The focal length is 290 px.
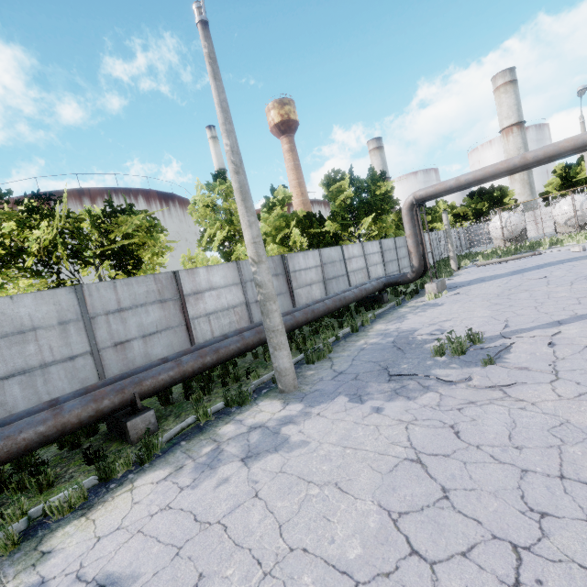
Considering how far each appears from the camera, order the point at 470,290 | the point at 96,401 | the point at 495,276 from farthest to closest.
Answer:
the point at 495,276 > the point at 470,290 > the point at 96,401

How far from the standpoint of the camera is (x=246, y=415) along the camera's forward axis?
20.6ft

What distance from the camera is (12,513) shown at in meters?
4.20

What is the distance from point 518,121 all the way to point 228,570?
351 ft

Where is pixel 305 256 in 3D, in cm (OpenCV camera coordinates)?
(67, -200, 1577)

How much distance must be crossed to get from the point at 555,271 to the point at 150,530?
1796cm

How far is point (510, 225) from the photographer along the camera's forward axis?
30.4m

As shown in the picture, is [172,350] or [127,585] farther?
[172,350]

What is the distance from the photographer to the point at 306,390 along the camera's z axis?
6859 millimetres

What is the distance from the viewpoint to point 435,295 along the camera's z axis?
14016 mm

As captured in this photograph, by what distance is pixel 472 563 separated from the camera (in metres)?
2.49

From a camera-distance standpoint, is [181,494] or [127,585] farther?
[181,494]

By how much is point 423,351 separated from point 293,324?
168 inches

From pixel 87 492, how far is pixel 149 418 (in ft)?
5.52

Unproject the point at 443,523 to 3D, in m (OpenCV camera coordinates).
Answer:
(1.48, 2.28, 2.91)

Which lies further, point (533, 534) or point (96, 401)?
point (96, 401)

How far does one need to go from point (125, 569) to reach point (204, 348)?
4989 millimetres

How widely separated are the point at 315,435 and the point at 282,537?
6.14 feet

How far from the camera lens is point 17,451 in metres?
4.84

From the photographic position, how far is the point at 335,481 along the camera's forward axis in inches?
149

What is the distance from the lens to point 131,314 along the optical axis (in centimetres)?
908

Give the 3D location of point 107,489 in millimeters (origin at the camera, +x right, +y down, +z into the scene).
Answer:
(-3011, 3174, 4758)

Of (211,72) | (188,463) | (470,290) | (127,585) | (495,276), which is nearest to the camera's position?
(127,585)
